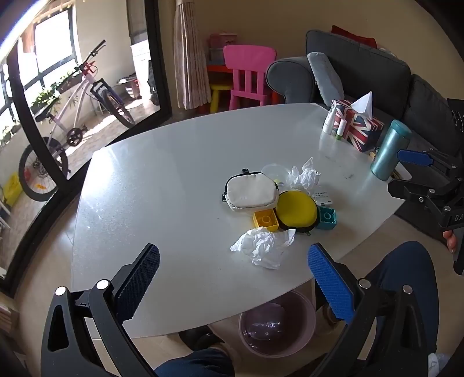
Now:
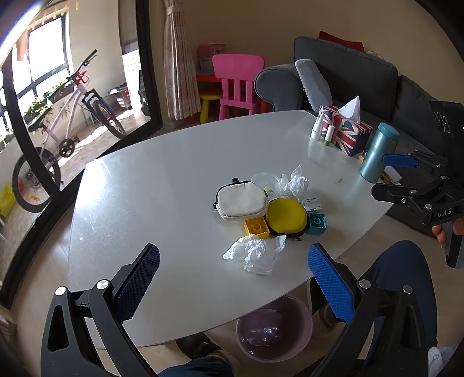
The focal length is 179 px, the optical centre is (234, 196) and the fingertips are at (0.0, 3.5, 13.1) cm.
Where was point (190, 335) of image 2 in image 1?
[193, 328]
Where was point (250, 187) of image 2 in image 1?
[260, 178]
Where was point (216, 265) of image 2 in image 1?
[223, 257]
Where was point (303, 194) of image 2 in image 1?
[313, 188]
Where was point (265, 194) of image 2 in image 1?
[275, 186]
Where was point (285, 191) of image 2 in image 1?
[296, 184]
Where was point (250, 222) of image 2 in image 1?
[259, 214]
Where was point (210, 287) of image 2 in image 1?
[216, 280]
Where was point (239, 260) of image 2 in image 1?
[246, 252]
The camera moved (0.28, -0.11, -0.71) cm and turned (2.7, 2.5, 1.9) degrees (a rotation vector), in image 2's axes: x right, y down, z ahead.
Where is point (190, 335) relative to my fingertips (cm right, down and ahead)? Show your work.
In image 1: (193, 328)
Lens distortion: too large to triangulate
Depth by eye: about 18.1 cm
Right of the camera: about -5.9 cm
Down from the camera: about 18.6 cm
From the fingertips = (right, down, depth) - fingertips = (-5.9, 18.6, 18.1) - (0.0, 3.5, 13.1) = (-5.9, 15.1, 5.0) cm
Between the fingers? no
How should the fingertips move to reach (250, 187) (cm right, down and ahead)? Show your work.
In image 1: (260, 178)
Lens distortion: small
Without the rotation = (260, 178) rotated by (-2.7, -2.5, -1.9) degrees = (252, 186)
Disparity in x = 252 - 250 = 2 px, too small to triangulate
Depth by eye: about 30.7 cm
Right of the camera = (x - centre x) * depth / focal length = (250 - 234) * 30.7 / 179 = 2.7 cm
Down from the camera = (y - centre y) * depth / focal length = (187 - 196) * 30.7 / 179 = -1.5 cm
From the fingertips = (right, down, depth) - fingertips = (2.7, -1.5, 30.7) - (0.0, 3.5, 13.1) = (2.7, -5.0, 17.6) cm
Between the fingers? no
